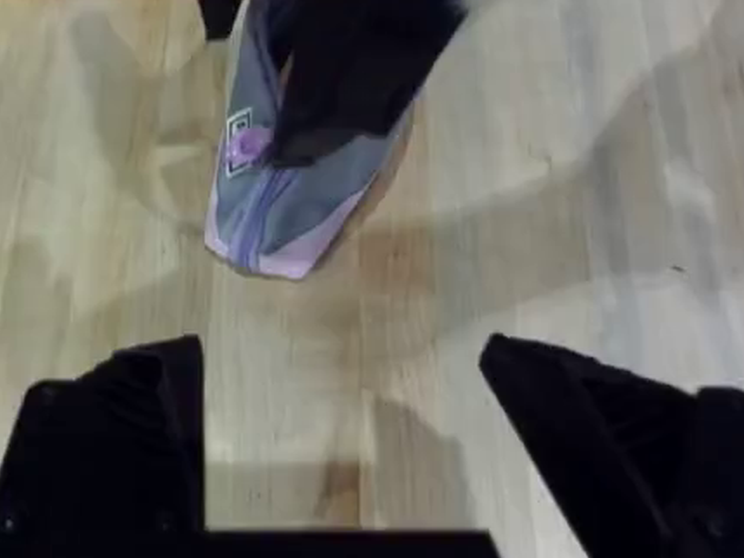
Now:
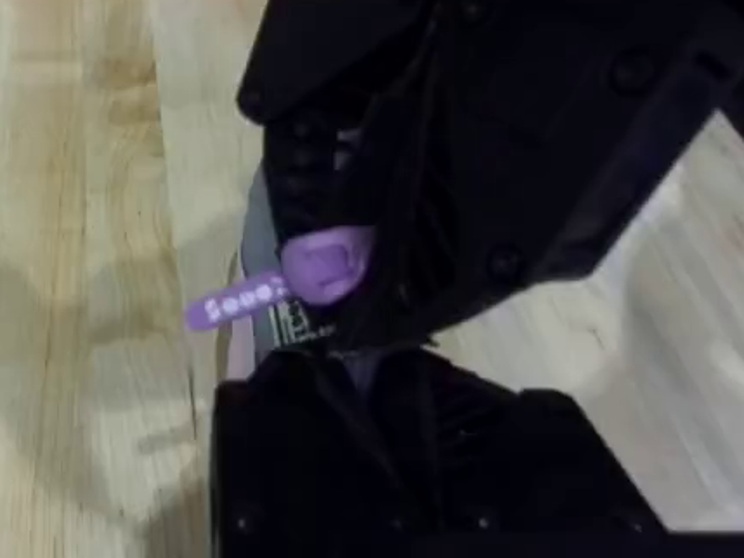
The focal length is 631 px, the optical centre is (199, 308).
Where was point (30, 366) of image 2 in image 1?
[116, 156]
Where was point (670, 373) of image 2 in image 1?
[602, 195]
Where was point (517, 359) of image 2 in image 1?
[471, 175]
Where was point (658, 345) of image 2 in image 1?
[602, 173]
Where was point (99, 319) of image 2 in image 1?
[164, 128]
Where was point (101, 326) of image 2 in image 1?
[165, 133]
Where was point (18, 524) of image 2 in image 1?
[100, 249]
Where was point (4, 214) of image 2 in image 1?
[108, 48]
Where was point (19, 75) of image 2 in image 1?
out of view
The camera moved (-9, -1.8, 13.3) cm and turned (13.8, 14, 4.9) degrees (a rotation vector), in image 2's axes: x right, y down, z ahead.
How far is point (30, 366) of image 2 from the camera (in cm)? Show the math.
In image 1: (116, 156)
Lens distortion: small
Corrected for the turn = (116, 156) rotated by (-13.8, -14, -4.9) degrees = (-52, 321)
Parallax in x = -52 - 30 = -82 px
Pixels from centre = -52 - 199 = -251 px
Depth = (focal length × move right - pixels from centre × move ahead) / parallax = (631 × (-9) - (-251) × 13.3) / (-82) = (-5679 - (-3338.3)) / (-82) = -2340.7 / (-82) = 28.5 cm
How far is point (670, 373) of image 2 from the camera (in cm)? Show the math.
In image 1: (602, 195)
Lens distortion: small
Corrected for the turn = (602, 195) rotated by (-13.8, -14, -4.9) degrees = (403, 329)
Parallax in x = 403 - 670 = -267 px
Pixels from centre = 403 - 199 = 204 px
Depth = (focal length × move right - pixels from centre × move ahead) / parallax = (631 × (-9) - 204 × 13.3) / (-267) = (-5679 - 2713.2) / (-267) = -8392.2 / (-267) = 31.4 cm
